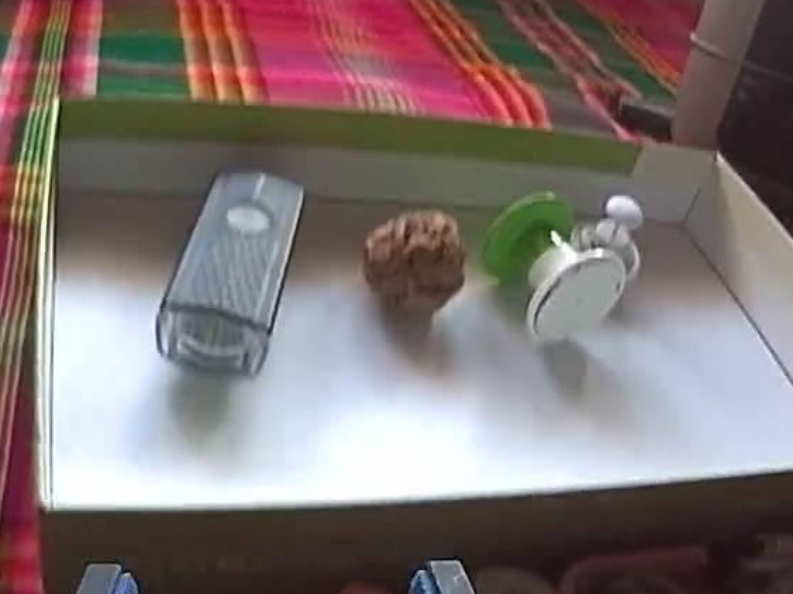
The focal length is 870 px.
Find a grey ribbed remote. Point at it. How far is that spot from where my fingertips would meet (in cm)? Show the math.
Where the fingertips would meet: at (269, 589), depth ≈ 13.1 cm
Grey ribbed remote: at (230, 276), depth ≈ 20.9 cm
Ahead = object depth - fingertip depth = 20.9 - 13.1 = 7.8 cm
Right of the fingertips ≈ -1.0 cm
Down from the fingertips ≈ -5.6 cm
Total distance = √(ahead² + right² + down²) = √(7.8² + (-1.0)² + (-5.6)²) = 9.7 cm
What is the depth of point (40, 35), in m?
0.341
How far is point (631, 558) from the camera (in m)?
0.175
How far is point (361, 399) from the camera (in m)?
0.218
